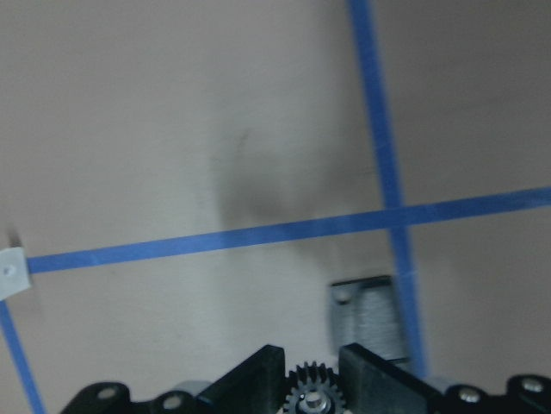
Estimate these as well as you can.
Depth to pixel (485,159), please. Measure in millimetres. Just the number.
195
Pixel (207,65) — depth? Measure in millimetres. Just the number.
200
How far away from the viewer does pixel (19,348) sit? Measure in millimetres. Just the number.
249
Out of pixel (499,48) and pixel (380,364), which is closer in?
pixel (380,364)
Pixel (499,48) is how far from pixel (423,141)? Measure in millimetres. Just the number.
53
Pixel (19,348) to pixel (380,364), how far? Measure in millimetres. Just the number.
236
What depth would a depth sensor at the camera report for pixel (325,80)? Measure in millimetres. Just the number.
195
